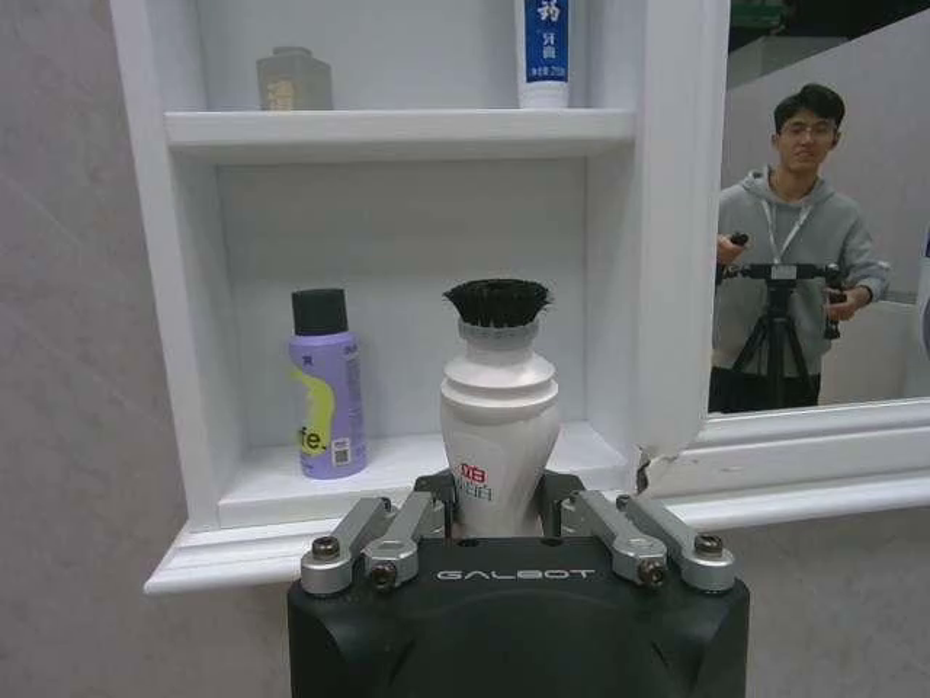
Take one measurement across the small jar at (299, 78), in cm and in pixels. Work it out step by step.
True size ≈ 4.2 cm
Edges: (258, 80), (331, 77)
Apparent size = sqrt((331 - 258)^2 + (80 - 77)^2) = 73 px
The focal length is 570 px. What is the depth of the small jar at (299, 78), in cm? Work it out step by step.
Distance = focal length * true size / apparent size = 570 * 4.2 / 73 = 32.8 cm
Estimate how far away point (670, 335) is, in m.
0.33
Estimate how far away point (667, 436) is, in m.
0.35
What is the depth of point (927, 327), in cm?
40.4
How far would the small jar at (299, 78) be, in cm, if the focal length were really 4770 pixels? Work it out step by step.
Distance = focal length * true size / apparent size = 4770 * 4.2 / 73 = 274.4 cm
